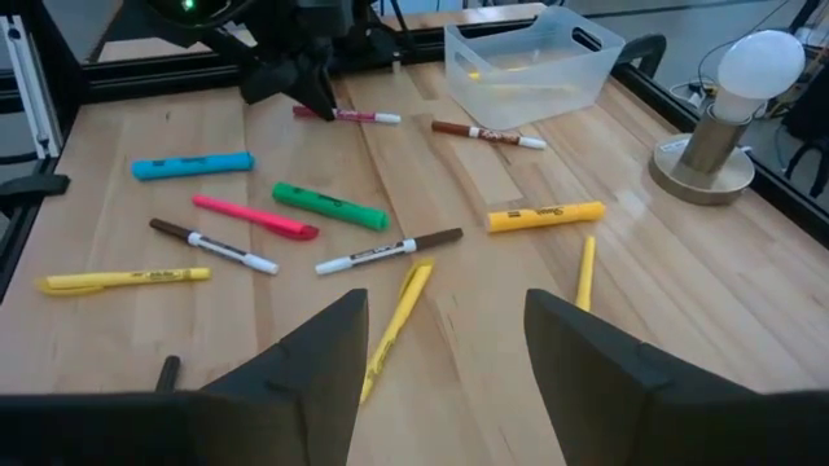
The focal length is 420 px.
If the yellow Sharpie marker at [61, 285] is nudged a bit to the left in the camera view, does the horizontal gap between it and the pink marker at [286, 227] shrink? Return JSON. Answer: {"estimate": "no"}
In a per-half count of items, which half's total, right or left, does the yellow Sharpie marker at [61, 285] not add to? Return JSON. Answer: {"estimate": "right"}
Which answer, right or left, is the true side of the gripper where the pink marker at [286, 227] sits in the camera view? Return JSON. Answer: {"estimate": "left"}
